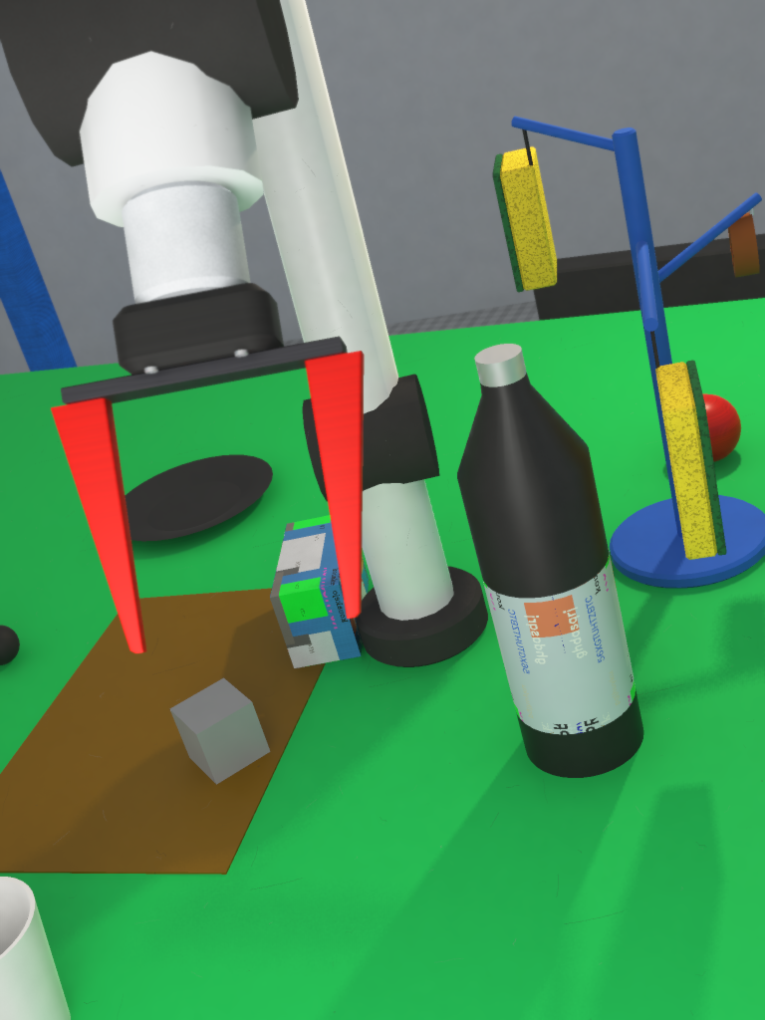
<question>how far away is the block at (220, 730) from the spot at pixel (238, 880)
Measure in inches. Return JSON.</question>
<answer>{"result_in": 5.0}</answer>
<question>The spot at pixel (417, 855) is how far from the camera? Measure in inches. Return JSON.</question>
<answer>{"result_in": 34.6}</answer>
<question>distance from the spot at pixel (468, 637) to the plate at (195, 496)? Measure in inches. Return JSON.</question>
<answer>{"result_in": 20.2}</answer>
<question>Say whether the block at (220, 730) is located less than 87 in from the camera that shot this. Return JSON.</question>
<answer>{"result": true}</answer>
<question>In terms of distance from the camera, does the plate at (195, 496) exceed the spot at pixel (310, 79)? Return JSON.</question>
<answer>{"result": true}</answer>
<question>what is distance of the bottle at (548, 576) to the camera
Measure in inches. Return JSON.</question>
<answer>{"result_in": 32.5}</answer>
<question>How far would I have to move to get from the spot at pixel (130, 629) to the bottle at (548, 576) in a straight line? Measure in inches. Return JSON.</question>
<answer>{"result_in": 16.1}</answer>
